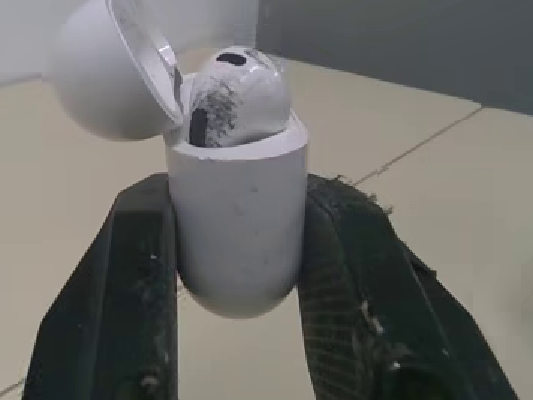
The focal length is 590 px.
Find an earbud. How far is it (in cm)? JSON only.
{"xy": [240, 102], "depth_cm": 7.6}
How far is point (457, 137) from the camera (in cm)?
53.3
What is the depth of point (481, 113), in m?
0.607
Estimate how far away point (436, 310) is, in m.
0.064
